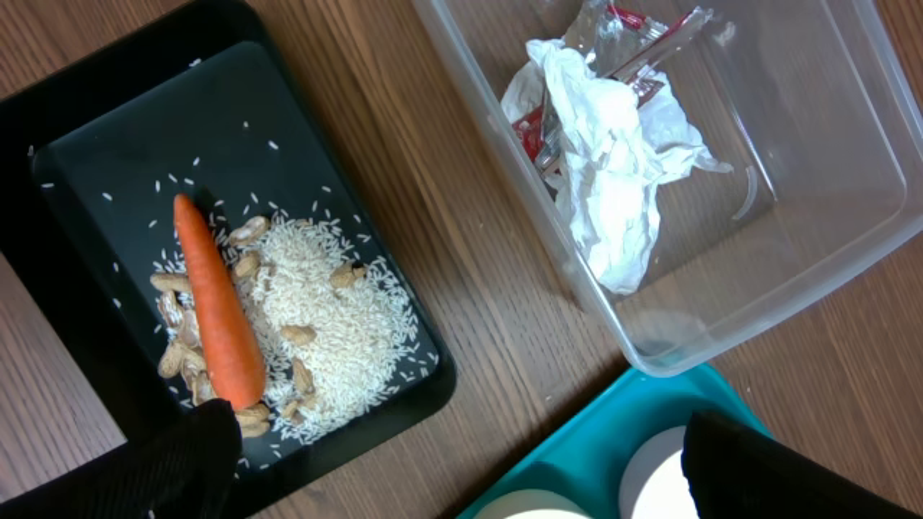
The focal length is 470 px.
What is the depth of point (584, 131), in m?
0.235
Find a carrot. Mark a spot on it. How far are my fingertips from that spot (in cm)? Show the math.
Where the fingertips would meet: pixel (458, 426), depth ≈ 9.5 cm
Carrot: pixel (228, 339), depth ≈ 27.9 cm
Ahead = object depth − fingertip depth = 27.9 − 9.5 = 18.4 cm
Right of the fingertips ≈ -14.0 cm
Down from the fingertips ≈ 1.3 cm
Distance = √(ahead² + right² + down²) = √(18.4² + (-14.0)² + 1.3²) = 23.2 cm
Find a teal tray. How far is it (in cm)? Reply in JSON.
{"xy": [574, 466], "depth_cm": 32.8}
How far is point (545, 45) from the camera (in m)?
0.226
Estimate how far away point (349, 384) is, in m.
0.306
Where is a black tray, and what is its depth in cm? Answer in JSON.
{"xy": [110, 127], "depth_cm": 28.9}
